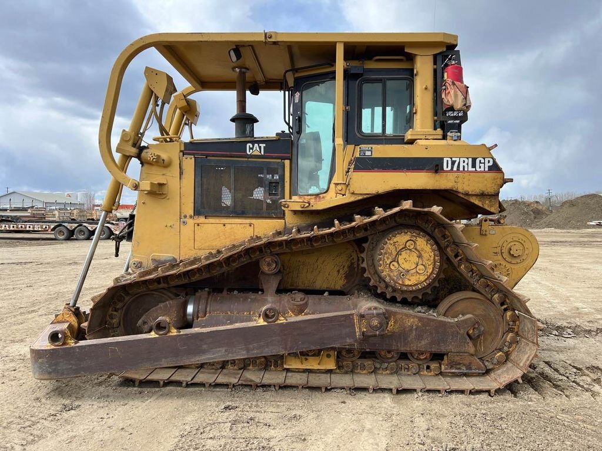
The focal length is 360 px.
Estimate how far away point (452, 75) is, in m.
3.629
